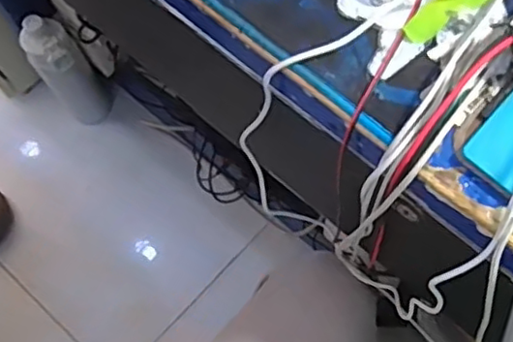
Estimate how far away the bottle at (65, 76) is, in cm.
110.5
